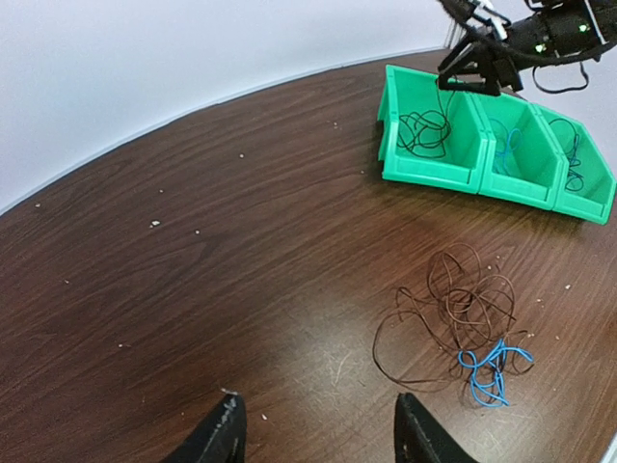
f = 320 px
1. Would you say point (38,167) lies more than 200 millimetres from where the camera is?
Yes.
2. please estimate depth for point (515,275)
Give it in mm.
328 millimetres.
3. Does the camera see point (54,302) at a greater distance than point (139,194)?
No.
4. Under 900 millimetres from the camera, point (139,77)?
Yes.
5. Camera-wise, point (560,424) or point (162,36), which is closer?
Point (560,424).
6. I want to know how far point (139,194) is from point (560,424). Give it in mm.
549 millimetres.
